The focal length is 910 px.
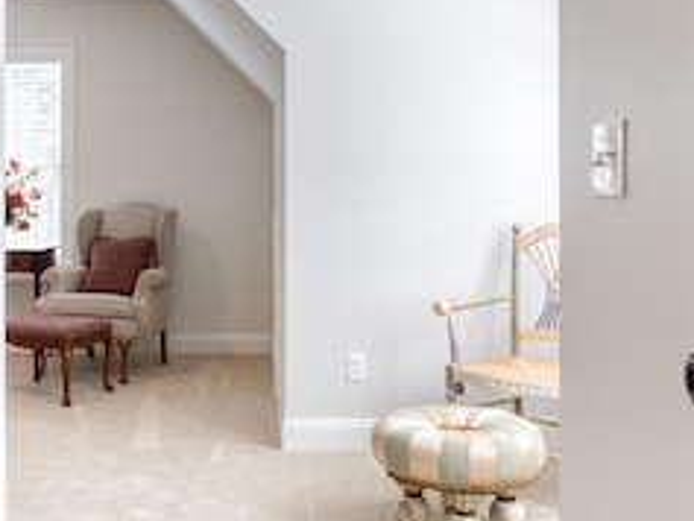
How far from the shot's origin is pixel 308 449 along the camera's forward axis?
401 cm

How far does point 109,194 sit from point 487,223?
3.09 meters

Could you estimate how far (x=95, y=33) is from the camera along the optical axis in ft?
20.1

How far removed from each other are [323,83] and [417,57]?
42 cm

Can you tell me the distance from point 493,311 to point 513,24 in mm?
1256

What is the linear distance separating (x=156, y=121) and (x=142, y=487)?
334 centimetres

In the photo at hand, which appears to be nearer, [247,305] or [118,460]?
[118,460]

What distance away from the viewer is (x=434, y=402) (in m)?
4.14

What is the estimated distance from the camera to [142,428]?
428 centimetres

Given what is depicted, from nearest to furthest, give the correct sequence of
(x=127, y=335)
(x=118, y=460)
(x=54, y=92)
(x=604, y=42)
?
(x=604, y=42) → (x=118, y=460) → (x=127, y=335) → (x=54, y=92)

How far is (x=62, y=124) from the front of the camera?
615 centimetres

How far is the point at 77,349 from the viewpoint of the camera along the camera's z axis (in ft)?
17.5

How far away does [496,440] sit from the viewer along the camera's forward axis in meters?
2.98

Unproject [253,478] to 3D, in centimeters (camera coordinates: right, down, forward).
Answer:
(-38, 84, 362)

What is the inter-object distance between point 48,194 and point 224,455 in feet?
10.00

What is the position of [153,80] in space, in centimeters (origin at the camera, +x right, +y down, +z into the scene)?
(-136, -126, 617)

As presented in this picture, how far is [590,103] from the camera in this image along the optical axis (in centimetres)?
139

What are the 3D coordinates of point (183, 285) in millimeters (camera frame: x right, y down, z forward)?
(-1143, 163, 6206)

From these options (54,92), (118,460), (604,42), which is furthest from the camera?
(54,92)

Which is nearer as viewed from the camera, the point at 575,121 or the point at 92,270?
the point at 575,121

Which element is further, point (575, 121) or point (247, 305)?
point (247, 305)

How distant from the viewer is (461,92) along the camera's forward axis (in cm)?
405

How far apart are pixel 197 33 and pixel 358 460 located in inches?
137
